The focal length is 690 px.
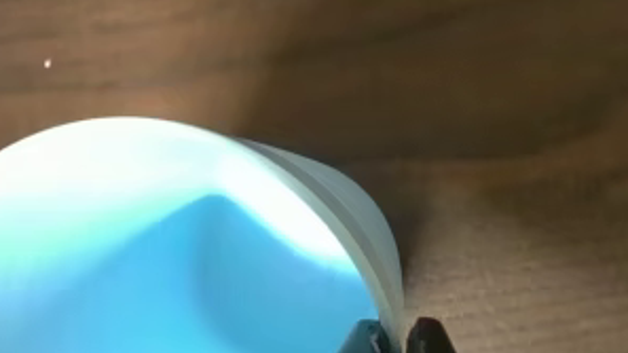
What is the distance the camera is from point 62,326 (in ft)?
0.43

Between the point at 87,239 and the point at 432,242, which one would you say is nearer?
the point at 87,239

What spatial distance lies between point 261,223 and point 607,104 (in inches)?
3.51

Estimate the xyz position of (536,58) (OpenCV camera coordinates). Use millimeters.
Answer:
(55, -29, 163)

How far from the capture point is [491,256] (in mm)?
165

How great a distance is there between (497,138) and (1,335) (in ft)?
0.37

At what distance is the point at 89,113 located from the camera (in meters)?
0.20

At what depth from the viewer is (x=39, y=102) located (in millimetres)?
200

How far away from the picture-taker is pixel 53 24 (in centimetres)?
20.0

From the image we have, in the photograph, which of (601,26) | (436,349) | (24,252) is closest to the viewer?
(436,349)

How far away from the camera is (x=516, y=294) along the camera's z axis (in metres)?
0.16

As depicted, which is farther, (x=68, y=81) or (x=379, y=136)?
(x=68, y=81)

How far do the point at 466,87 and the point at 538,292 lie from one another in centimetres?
5.3

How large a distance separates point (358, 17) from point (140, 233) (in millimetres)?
76

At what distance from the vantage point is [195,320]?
0.530 ft

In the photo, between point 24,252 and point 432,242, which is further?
point 432,242

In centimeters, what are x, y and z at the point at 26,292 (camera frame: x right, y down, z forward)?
(-4.8, 1.9, 12.3)

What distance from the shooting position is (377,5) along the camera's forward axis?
0.572ft

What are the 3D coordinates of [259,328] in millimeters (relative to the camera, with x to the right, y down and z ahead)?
(-12, 36, 167)

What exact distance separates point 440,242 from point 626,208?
0.148ft

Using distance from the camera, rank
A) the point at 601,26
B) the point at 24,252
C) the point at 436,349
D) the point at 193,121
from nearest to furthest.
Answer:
1. the point at 436,349
2. the point at 24,252
3. the point at 601,26
4. the point at 193,121

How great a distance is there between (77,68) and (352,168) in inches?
3.28

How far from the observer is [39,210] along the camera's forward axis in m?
0.12
